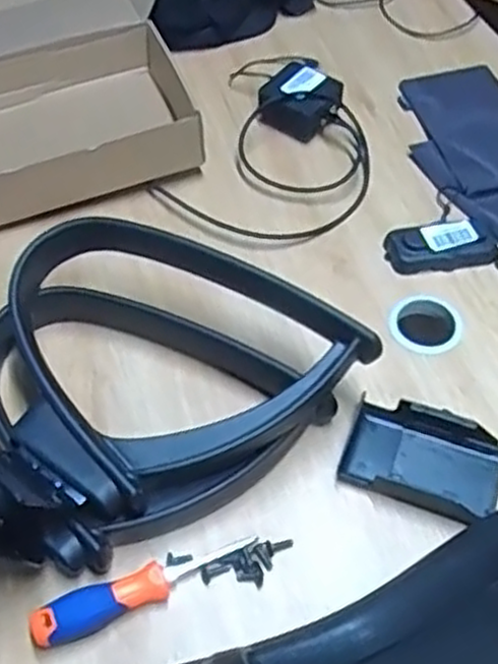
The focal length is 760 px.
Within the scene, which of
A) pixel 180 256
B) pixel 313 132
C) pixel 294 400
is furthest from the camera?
pixel 313 132

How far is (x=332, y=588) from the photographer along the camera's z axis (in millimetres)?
600

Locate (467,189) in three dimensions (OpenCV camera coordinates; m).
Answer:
(0.237, -0.155, 0.846)

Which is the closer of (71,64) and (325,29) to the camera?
(71,64)

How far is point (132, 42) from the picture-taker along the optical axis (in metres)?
0.945

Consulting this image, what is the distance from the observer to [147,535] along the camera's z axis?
2.021ft

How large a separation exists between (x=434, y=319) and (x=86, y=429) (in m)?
0.356

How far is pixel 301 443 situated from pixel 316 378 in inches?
3.16

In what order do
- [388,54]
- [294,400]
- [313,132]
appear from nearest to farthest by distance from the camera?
[294,400] → [313,132] → [388,54]

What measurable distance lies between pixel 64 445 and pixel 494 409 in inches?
15.08

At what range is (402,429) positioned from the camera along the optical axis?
67.7cm

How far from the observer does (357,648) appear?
559mm

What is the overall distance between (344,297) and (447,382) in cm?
13.1

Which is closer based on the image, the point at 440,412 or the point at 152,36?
the point at 440,412

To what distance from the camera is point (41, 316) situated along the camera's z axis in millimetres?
724

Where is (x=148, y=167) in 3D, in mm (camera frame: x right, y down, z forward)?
(-111, -182, 830)

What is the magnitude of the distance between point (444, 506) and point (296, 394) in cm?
14.3

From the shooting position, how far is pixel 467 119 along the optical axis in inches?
36.36

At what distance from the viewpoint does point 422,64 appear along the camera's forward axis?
98.2cm

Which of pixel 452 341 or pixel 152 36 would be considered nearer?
pixel 452 341

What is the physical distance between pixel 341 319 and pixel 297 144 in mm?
345

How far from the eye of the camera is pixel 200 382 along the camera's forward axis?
2.348ft

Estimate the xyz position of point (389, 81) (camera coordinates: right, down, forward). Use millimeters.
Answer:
(174, -312, 959)
